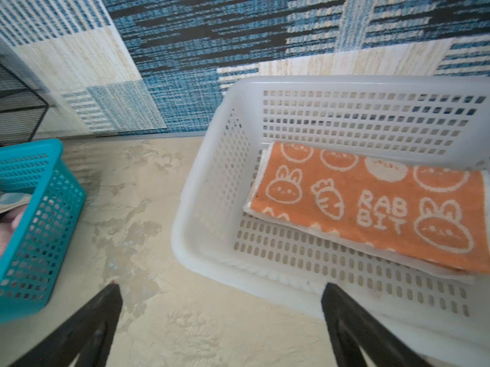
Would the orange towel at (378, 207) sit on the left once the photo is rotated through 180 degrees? Yes.
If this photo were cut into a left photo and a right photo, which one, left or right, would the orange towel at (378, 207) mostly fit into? Right.
